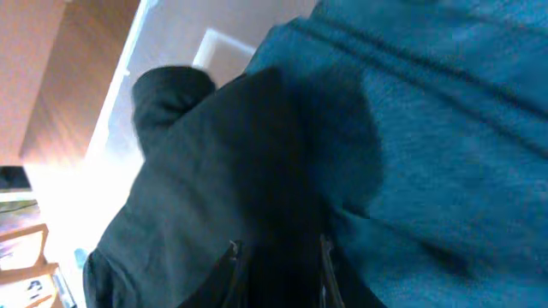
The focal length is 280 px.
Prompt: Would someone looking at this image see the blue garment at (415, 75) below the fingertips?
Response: No.

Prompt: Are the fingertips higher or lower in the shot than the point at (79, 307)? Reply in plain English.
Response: The fingertips are higher in the shot.

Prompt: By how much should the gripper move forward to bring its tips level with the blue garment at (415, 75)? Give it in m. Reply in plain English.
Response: In the gripper's forward direction, the gap from the tips to the blue garment at (415, 75) measures 0.045 meters.

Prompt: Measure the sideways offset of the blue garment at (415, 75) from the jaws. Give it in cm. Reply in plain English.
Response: The left-right offset of the blue garment at (415, 75) with respect to the end effector is 5.9 centimeters to the right.

